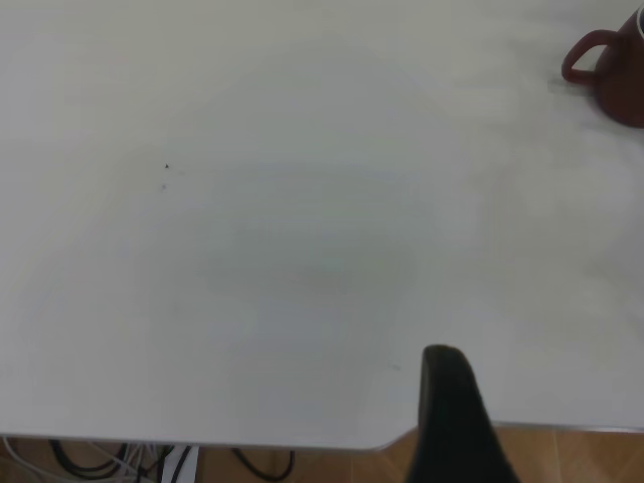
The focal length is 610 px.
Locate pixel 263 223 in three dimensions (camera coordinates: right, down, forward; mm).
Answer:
(-58, -22, 539)

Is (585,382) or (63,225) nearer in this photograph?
(585,382)

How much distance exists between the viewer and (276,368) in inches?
19.13

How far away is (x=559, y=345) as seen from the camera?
0.497 metres

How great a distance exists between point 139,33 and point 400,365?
0.421 meters

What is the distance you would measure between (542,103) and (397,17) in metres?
0.173

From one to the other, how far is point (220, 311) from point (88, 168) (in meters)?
0.187

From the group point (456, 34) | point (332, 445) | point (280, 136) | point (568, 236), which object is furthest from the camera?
point (456, 34)

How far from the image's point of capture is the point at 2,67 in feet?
1.991

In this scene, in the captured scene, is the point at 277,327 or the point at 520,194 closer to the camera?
the point at 277,327

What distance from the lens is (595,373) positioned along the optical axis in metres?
0.488

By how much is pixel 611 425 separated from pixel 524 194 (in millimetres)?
204

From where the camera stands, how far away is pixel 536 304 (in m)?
0.512

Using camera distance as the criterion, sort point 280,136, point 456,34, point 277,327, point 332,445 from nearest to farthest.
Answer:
1. point 332,445
2. point 277,327
3. point 280,136
4. point 456,34

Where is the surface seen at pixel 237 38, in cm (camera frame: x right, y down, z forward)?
(-9.2, -21.3, 62.7)

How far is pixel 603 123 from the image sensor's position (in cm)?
59.0

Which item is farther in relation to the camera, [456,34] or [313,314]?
[456,34]

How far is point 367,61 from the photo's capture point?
0.617m

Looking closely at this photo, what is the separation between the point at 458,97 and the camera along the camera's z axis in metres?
0.601

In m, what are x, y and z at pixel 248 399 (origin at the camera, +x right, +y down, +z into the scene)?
(-0.062, 0.117, 0.475)

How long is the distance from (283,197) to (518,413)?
26.4cm

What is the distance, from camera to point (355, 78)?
0.608 m

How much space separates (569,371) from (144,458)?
3.457 feet
